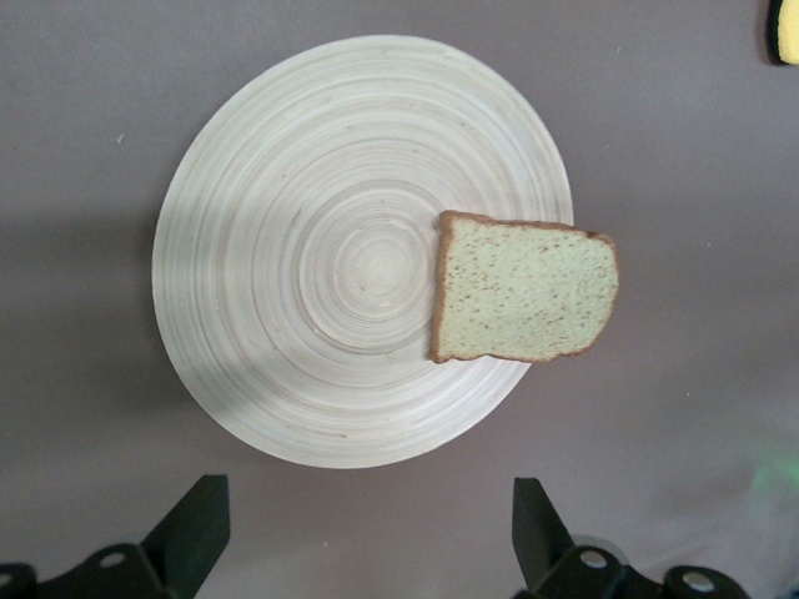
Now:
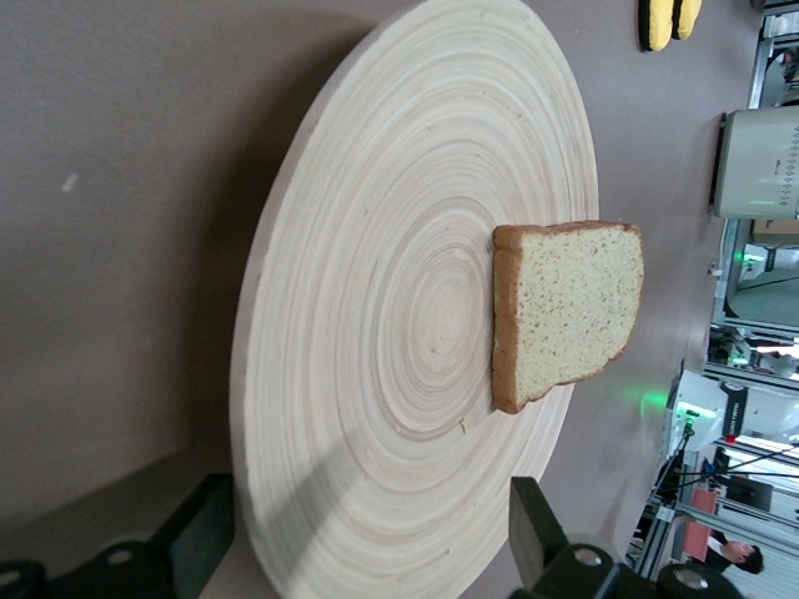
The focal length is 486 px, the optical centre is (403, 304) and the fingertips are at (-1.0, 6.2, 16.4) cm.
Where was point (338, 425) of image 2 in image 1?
[251, 303]
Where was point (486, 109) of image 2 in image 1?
[418, 117]
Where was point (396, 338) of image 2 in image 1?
[320, 268]
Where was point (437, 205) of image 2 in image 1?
[370, 182]
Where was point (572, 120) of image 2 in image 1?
[529, 131]
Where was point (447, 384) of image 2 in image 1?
[377, 319]
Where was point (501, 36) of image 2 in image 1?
[416, 65]
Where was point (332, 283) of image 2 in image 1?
[249, 213]
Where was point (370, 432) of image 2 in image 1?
[285, 321]
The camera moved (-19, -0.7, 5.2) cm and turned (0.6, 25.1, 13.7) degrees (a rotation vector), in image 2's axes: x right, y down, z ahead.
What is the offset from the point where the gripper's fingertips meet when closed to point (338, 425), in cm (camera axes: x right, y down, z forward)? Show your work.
Same point in image 1: (251, 303)
Lens distortion: small
With the camera's turn undone = (251, 303) rotated by (-0.6, -25.1, -13.7) degrees = (-33, 386)
Parallax in x = -33 - 338 = -371 px
Pixels from centre = -33 - 403 = -436 px
Depth = (focal length * move right - pixels from centre * move ahead) / parallax = (486 * (-19) - (-436) * 5.2) / (-371) = (-9234 - (-2267.2)) / (-371) = -6966.8 / (-371) = 18.8 cm
Right of the camera = (x - centre x) * depth / focal length = (338 - 403) * 18.8 / 486 = -2.5 cm
Down from the camera = (y - centre y) * depth / focal length = (425 - 304) * 18.8 / 486 = 4.7 cm
From the fingertips = (right, down, depth) - fingertips = (-2.5, 4.7, 18.8) - (-1.0, 6.2, 16.4) = (-1.5, -1.5, 2.4) cm
Between the fingers? no
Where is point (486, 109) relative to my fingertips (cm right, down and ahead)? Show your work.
Same point in image 1: (418, 117)
Lens distortion: small
With the camera's turn undone = (418, 117) rotated by (-0.6, -25.1, -13.7) degrees = (144, 132)
Parallax in x = 144 - 486 = -342 px
Pixels from centre = 144 - 403 = -259 px
Depth = (focal length * move right - pixels from centre * move ahead) / parallax = (486 * (-19) - (-259) * 5.2) / (-342) = (-9234 - (-1346.8)) / (-342) = -7887.2 / (-342) = 23.1 cm
Right of the camera = (x - centre x) * depth / focal length = (486 - 403) * 23.1 / 486 = 3.9 cm
Down from the camera = (y - centre y) * depth / focal length = (109 - 304) * 23.1 / 486 = -9.3 cm
From the fingertips = (right, down, depth) - fingertips = (3.9, -9.3, 23.1) - (-1.0, 6.2, 16.4) = (4.9, -15.5, 6.7) cm
Between the fingers? no
